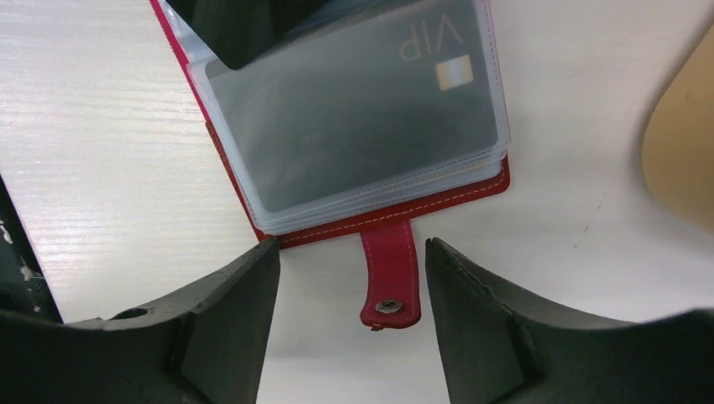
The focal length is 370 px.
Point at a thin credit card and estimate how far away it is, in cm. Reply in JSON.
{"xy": [358, 108], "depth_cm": 11.8}
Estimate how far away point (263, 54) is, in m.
0.112
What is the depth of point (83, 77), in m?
0.125
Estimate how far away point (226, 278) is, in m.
0.098
